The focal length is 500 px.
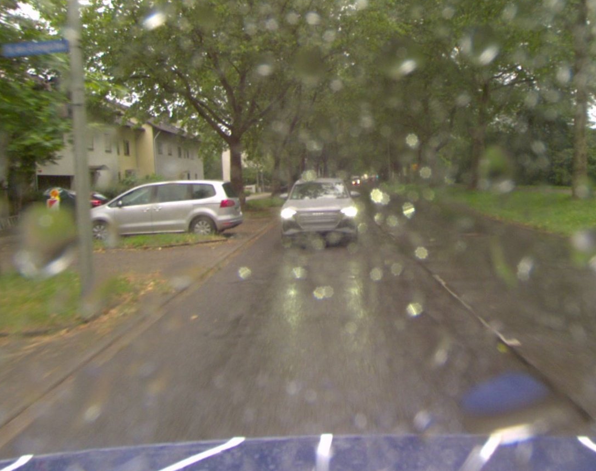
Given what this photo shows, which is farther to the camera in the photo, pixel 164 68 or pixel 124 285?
pixel 164 68

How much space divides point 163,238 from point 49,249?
2.76m

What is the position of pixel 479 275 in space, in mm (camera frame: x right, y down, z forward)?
(3043, 647, 8280)

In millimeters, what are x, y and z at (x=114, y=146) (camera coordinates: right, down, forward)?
(-13338, -6635, 37263)

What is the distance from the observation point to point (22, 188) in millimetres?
19411

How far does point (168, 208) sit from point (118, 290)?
272 inches

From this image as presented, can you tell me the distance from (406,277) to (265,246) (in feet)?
17.8

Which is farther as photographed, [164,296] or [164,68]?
[164,68]

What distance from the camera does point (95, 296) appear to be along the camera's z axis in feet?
22.9

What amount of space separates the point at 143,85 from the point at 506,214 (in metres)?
17.2

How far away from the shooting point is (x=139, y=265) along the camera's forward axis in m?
10.8

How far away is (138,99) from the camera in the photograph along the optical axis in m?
25.4

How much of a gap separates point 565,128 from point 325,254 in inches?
1557

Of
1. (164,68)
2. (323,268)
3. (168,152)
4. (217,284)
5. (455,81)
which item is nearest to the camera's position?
(217,284)

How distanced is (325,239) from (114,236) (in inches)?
255

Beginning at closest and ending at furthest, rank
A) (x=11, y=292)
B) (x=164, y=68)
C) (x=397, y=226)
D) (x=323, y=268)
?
1. (x=11, y=292)
2. (x=323, y=268)
3. (x=397, y=226)
4. (x=164, y=68)

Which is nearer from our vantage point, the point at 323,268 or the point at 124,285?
the point at 124,285

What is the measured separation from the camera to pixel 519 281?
7700 millimetres

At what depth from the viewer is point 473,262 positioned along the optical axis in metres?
9.40

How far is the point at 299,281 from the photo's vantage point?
857 cm

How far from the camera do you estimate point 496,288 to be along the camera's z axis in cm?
732

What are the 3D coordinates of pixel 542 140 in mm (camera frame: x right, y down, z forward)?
(21069, -8142, 41096)

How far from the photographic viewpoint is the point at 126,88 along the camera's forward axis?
2487 cm
